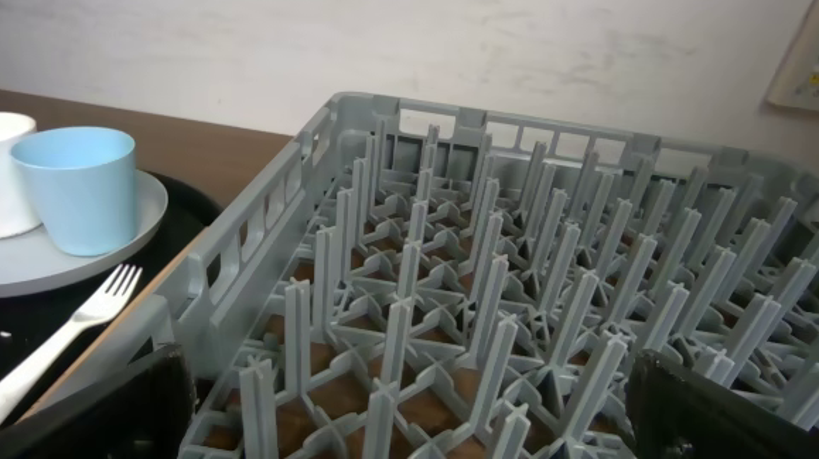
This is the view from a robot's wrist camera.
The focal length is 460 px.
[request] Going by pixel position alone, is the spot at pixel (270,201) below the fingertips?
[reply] no
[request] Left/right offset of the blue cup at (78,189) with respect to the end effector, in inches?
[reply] 9.3 in to the left
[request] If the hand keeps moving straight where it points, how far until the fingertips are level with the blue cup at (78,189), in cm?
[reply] 22.3 cm
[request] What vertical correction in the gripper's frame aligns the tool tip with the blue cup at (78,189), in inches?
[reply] 2.1 in down
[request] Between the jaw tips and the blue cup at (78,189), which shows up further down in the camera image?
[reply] the jaw tips
